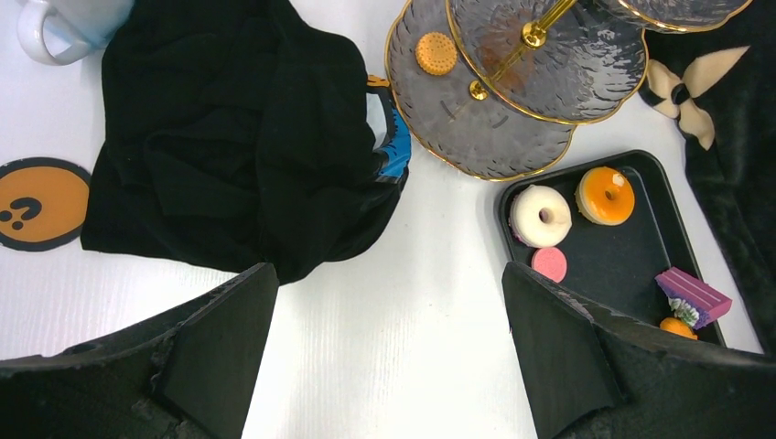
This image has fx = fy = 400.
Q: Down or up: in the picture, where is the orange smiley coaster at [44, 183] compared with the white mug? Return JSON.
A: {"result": "down"}
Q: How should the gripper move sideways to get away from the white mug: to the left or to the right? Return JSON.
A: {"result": "right"}
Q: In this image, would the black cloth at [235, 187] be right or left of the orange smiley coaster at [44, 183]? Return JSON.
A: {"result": "right"}
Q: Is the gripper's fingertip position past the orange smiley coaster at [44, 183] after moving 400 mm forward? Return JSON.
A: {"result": true}
